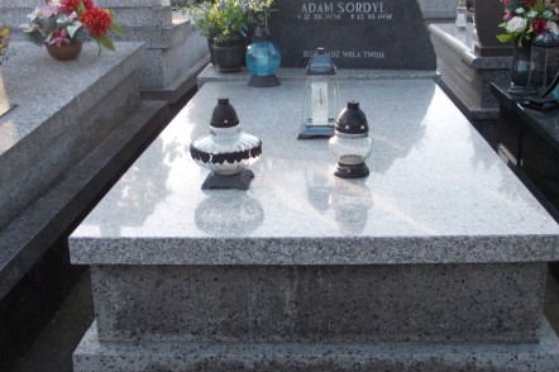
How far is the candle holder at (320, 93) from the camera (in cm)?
208.3
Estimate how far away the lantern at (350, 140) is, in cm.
164.7
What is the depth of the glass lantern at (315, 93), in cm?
208.3
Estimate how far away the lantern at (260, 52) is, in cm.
272.3
